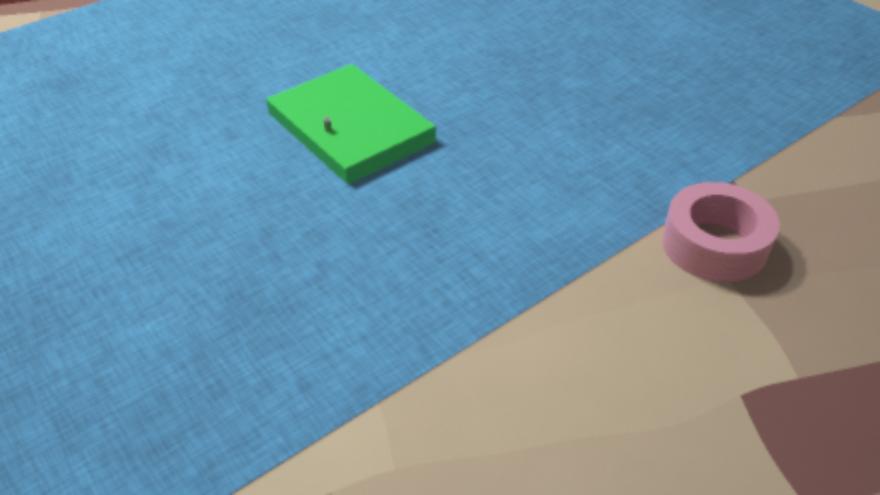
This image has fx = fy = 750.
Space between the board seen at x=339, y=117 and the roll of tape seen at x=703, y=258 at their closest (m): 0.139
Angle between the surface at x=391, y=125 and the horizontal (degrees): 0
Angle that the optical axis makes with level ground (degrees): 44
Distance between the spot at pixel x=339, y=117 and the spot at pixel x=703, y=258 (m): 0.217
